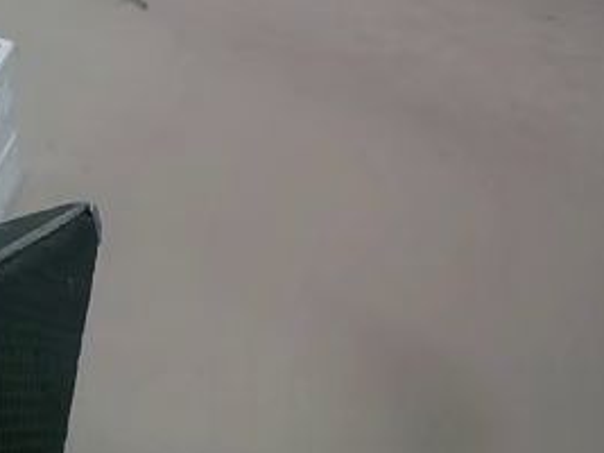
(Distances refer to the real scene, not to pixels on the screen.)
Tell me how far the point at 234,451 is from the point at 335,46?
4.32 inches

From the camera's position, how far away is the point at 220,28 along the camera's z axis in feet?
0.701

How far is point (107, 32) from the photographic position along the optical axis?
207mm

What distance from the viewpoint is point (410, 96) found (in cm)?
20.7

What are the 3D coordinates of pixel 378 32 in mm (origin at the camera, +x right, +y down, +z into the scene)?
(19, -48, 221)

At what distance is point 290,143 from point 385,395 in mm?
62

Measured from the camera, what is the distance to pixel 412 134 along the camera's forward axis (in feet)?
0.652

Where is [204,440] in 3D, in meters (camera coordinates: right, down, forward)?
(-0.015, 0.033, 0.142)

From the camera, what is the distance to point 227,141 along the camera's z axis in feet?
0.619

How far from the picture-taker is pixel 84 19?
209 mm

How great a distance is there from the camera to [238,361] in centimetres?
15.3

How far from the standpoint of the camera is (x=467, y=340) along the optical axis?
16.2 cm

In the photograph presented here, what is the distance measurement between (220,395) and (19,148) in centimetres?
6.9

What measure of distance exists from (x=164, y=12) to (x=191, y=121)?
0.039 meters

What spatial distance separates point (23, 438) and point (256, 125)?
0.122m

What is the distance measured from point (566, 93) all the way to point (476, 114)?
2.7 centimetres

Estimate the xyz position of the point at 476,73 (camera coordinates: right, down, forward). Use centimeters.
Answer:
(4.3, -3.8, 21.7)

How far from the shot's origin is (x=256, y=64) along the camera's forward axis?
0.678 ft
